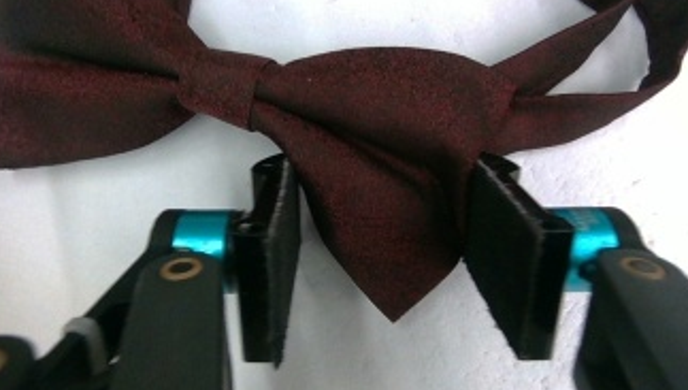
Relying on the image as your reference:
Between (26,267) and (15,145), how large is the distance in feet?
0.131

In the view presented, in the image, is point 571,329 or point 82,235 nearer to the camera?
point 571,329

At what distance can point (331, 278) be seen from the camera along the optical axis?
11.0 cm

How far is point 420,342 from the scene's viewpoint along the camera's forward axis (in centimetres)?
11.4

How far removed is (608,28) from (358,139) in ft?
0.208

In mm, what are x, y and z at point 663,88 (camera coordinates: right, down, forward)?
(71, -24, 103)

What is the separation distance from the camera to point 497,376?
11.4 centimetres

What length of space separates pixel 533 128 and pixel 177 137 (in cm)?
8.0

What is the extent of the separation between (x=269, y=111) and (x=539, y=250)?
5.7 cm

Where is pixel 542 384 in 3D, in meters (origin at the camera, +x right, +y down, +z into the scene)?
(0.047, 0.045, 0.114)

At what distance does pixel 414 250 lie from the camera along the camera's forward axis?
9.5cm

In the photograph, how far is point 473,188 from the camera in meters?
0.090

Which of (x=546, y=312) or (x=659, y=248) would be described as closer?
(x=546, y=312)

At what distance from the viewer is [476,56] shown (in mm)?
117

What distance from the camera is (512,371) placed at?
0.377ft

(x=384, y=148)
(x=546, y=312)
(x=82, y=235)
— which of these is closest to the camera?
(x=546, y=312)

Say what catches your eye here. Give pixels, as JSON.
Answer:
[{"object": "dark red satin bow tie", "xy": [307, 118]}]

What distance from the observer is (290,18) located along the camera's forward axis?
118 millimetres
